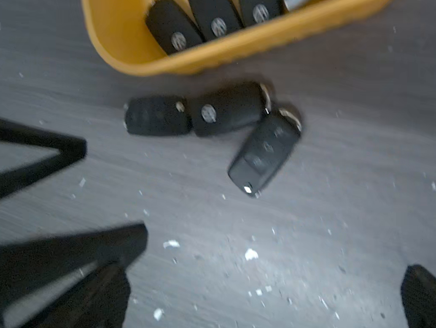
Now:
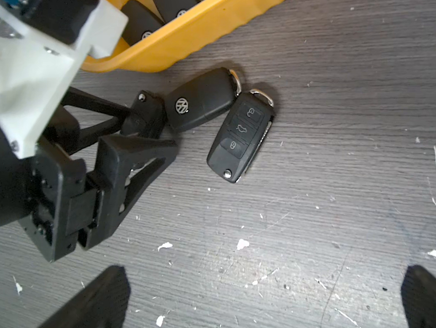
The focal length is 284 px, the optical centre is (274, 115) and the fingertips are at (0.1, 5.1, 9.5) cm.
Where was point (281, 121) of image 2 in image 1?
[305, 144]
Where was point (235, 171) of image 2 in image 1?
[256, 186]
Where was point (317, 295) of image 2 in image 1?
[318, 312]
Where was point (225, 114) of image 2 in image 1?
[251, 128]
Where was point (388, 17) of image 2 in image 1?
[425, 66]
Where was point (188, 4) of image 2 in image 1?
[225, 13]
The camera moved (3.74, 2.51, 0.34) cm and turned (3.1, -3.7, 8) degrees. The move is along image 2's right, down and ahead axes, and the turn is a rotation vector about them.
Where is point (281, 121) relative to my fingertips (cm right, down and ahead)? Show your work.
Same point in image 1: (305, 144)
Lens distortion: small
With the camera's turn undone = (305, 144) rotated by (-3.1, 3.7, -8) degrees = (329, 154)
Shift in x = 329 - 281 = 48 px
Pixels from centre = 329 - 274 = 55 px
Depth = (focal length * move right - pixels from centre * move ahead) / shift = (284 * 3.74 - 55 * 0.34) / 48 = (1062.16 - 18.7) / 48 = 1043.46 / 48 = 21.7 cm
Right of the camera = (x - centre x) * depth / focal length = (281 - 274) * 21.7 / 284 = 0.5 cm
Down from the camera = (y - centre y) * depth / focal length = (121 - 115) * 21.7 / 284 = 0.5 cm
From the fingertips = (right, down, depth) - fingertips = (0.5, 0.5, 21.7) - (0.1, 5.1, 9.5) = (0.4, -4.6, 12.2) cm
Is that point where the fingertips would close? no
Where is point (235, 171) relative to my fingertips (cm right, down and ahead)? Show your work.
Same point in image 1: (256, 186)
Lens distortion: small
With the camera's turn undone = (256, 186) rotated by (-3.1, 3.7, -8) degrees = (285, 203)
Shift in x = 285 - 235 = 50 px
Pixels from centre = 285 - 274 = 11 px
Depth = (focal length * move right - pixels from centre * move ahead) / shift = (284 * 3.74 - 11 * 0.34) / 50 = (1062.16 - 3.74) / 50 = 1058.42 / 50 = 21.2 cm
Right of the camera ≈ -2.9 cm
Down from the camera ≈ 3.9 cm
From the fingertips = (right, down, depth) - fingertips = (-2.9, 3.9, 21.2) - (0.1, 5.1, 9.5) = (-3.0, -1.2, 11.7) cm
Is that point where the fingertips would close? no
